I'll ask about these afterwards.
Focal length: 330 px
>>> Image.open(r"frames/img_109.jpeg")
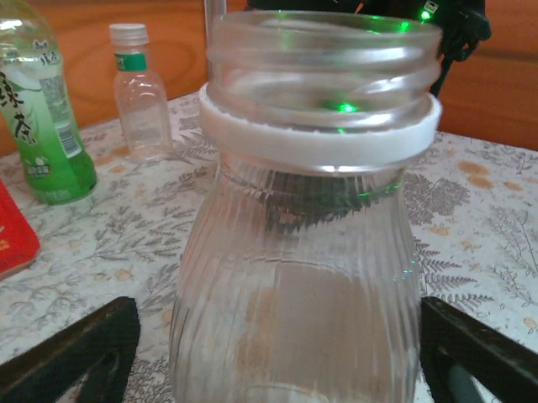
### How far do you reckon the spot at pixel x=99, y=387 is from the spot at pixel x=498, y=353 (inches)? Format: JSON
{"answer_in": 3.5}

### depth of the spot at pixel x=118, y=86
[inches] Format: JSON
{"answer_in": 15.2}

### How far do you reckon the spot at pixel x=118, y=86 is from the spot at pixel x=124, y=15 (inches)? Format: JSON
{"answer_in": 11.5}

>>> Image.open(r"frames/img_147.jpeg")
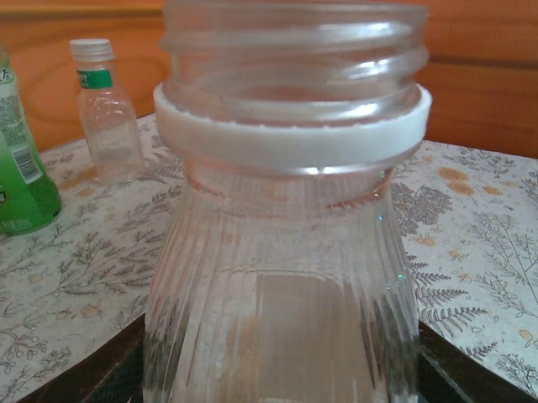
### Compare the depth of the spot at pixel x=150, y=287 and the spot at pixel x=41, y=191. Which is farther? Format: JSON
{"answer": "spot at pixel x=41, y=191"}

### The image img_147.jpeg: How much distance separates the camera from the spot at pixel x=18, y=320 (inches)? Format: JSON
{"answer_in": 9.3}

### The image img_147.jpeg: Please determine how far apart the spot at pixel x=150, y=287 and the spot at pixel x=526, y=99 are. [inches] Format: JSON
{"answer_in": 23.9}

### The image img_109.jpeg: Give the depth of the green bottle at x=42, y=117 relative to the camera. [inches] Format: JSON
{"answer_in": 12.0}

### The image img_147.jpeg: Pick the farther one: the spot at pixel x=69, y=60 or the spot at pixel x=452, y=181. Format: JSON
{"answer": "spot at pixel x=69, y=60"}

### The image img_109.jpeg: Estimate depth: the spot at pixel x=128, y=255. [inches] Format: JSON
{"answer_in": 11.4}

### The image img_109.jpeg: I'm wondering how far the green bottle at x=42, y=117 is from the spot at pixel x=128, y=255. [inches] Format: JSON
{"answer_in": 6.1}

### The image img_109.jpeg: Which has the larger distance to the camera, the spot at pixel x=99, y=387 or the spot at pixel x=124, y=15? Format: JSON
{"answer": "spot at pixel x=124, y=15"}

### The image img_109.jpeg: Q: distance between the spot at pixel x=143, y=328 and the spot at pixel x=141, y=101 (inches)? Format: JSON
{"answer_in": 10.8}

